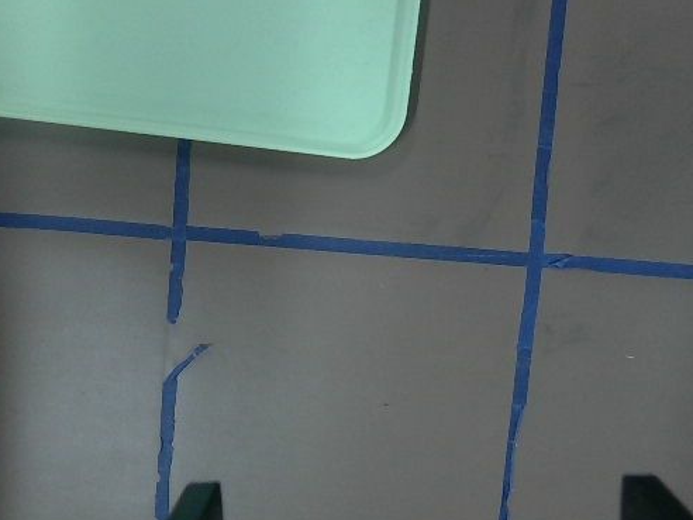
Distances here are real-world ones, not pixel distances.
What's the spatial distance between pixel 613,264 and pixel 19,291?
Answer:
approximately 40.5cm
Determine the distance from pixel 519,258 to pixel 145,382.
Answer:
approximately 26.9cm
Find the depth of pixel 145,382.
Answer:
approximately 45.6cm
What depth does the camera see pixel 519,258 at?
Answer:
approximately 43.7cm
